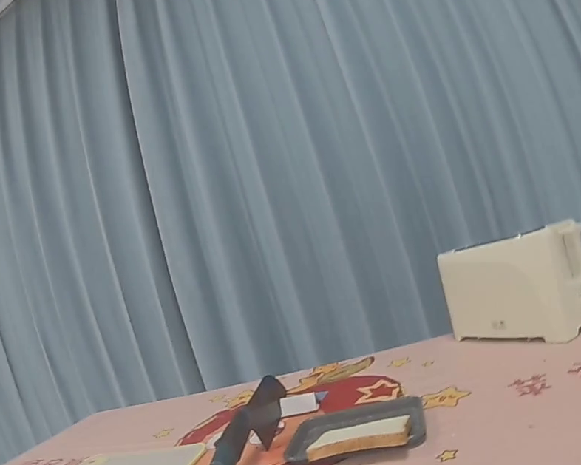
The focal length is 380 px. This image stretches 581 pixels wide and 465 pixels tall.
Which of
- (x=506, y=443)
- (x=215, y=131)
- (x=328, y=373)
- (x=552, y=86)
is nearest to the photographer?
(x=506, y=443)

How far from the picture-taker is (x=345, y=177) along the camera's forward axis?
1.23m

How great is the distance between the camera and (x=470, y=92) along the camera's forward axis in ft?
3.75

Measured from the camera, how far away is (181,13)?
1434 mm

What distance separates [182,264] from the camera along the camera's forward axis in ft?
4.47

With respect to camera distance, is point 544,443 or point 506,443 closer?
point 544,443

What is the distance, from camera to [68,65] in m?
1.58

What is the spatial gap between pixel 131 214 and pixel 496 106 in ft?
4.37

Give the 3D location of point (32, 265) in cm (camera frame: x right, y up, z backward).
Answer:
(-121.2, -11.9, -161.8)

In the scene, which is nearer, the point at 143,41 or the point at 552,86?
the point at 552,86

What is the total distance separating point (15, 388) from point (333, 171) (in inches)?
76.35

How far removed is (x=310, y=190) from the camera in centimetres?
125.8

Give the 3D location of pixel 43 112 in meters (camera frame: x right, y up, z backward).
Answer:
(-1.133, 0.583, -1.612)

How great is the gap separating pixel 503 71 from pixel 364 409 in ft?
3.85

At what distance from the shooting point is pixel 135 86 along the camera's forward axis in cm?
144.4

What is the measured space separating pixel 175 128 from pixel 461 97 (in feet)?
3.29

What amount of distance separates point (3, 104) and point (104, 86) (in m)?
0.75

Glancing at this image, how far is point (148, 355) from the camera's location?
4.639ft

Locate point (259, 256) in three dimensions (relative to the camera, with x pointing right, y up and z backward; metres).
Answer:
(-0.110, -0.080, -1.335)

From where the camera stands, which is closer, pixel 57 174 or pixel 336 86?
pixel 336 86

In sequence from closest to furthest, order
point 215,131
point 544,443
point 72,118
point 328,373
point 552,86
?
point 544,443, point 328,373, point 552,86, point 215,131, point 72,118

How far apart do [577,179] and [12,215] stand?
7.664 feet

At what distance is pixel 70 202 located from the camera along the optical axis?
60.82 inches
